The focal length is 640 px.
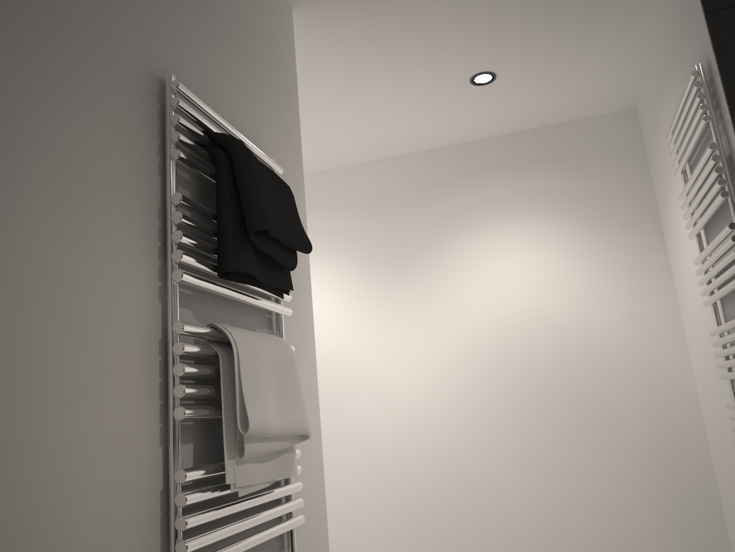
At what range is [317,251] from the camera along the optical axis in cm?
324

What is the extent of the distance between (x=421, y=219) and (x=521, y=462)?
120 cm

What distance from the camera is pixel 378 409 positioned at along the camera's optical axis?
2.98 meters

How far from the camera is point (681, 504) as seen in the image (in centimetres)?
255

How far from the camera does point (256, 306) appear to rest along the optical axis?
4.45 ft

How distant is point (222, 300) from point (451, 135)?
6.59ft

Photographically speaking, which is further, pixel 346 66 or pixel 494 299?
pixel 494 299

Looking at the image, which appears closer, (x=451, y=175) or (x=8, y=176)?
(x=8, y=176)

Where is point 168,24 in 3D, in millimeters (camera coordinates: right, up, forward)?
(-392, 454, 1253)

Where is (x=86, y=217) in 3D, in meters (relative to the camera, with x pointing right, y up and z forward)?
(-0.41, 0.06, 0.93)

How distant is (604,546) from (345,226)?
1825 mm

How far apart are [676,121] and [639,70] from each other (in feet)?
2.09

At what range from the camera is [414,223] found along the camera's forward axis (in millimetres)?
3127

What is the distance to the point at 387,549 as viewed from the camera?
2.83 meters

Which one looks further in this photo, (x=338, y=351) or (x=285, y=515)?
(x=338, y=351)

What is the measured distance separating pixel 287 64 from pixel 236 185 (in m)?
0.79

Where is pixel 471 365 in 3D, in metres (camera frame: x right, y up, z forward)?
(0.48, -0.50, 2.90)

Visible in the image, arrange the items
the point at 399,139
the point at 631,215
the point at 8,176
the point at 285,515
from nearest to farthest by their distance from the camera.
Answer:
the point at 8,176 < the point at 285,515 < the point at 631,215 < the point at 399,139

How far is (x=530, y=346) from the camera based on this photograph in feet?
9.34

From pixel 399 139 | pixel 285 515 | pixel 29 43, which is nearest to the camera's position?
pixel 29 43

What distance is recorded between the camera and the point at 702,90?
178 cm

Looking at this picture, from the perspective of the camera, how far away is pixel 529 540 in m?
2.68

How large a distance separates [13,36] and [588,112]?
260 centimetres
